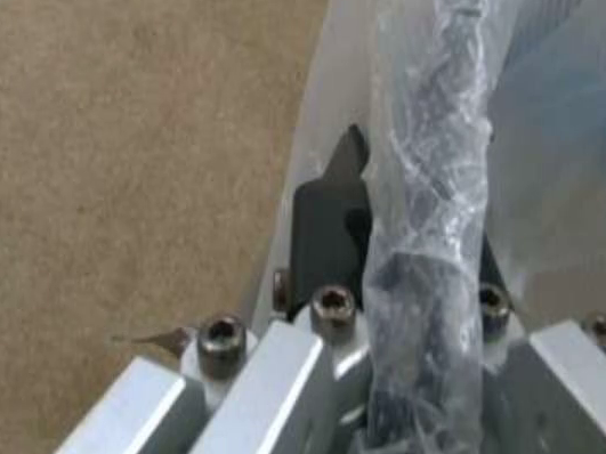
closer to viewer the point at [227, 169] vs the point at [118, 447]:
the point at [118, 447]
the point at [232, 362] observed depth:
4 inches
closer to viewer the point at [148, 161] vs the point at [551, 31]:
the point at [551, 31]
